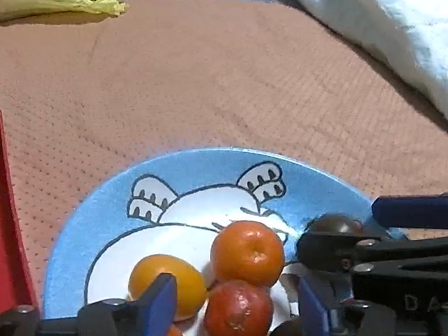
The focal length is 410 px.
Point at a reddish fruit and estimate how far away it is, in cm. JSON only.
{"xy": [239, 315], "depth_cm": 17.1}
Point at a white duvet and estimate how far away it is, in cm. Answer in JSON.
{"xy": [431, 24], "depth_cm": 41.5}
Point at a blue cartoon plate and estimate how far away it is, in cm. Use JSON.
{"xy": [107, 217], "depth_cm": 21.3}
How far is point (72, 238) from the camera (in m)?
0.189
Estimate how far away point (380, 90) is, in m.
0.435
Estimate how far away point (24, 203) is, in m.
0.228
